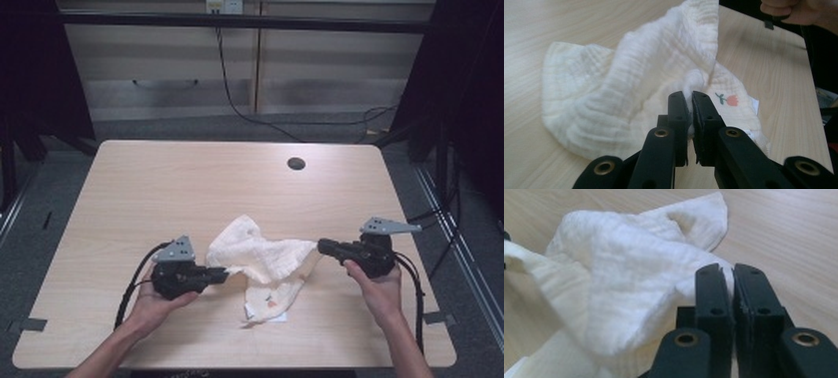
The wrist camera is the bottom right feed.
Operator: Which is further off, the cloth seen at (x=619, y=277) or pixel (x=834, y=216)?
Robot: Pixel (x=834, y=216).
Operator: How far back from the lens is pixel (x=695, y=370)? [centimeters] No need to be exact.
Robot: Approximately 6 centimetres.
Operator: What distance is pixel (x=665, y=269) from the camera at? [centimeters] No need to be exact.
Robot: Approximately 17 centimetres.
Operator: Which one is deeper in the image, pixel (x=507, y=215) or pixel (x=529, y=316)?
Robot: Pixel (x=507, y=215).
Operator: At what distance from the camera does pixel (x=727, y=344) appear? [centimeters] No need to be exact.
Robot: Approximately 8 centimetres.
